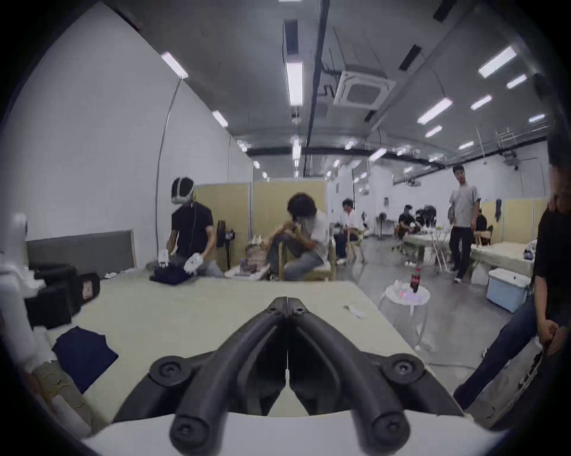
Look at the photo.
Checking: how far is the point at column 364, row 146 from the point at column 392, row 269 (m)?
Approximately 6.49 metres.
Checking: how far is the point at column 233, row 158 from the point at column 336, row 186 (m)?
Approximately 5.12 metres.
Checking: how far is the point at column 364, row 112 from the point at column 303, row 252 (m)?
Approximately 7.24 metres.
